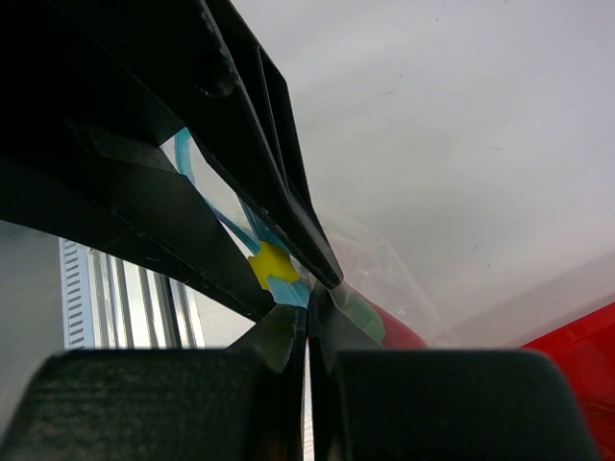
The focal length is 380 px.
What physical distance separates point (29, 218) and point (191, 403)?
0.08 m

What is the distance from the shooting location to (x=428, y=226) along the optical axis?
41.6 centimetres

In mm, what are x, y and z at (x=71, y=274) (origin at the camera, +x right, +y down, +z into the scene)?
(-313, 52, 486)

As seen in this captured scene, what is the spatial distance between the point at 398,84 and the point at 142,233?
0.47 meters

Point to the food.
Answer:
[383, 327]

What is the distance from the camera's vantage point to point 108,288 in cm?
46.8

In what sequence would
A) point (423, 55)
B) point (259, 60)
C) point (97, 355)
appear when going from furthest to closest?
point (423, 55)
point (259, 60)
point (97, 355)

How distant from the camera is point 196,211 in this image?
0.417 feet

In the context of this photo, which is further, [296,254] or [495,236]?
[495,236]

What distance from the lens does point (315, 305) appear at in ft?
0.35

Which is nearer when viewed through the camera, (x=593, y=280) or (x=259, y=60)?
(x=259, y=60)

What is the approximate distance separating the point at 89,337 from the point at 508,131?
55.5 cm

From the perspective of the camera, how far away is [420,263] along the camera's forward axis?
1.320 feet

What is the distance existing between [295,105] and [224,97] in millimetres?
458

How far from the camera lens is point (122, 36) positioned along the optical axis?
0.07 metres

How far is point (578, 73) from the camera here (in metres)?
0.45

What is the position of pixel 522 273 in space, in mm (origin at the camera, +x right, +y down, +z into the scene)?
(214, 39, 378)

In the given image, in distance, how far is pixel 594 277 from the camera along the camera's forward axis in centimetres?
36.3
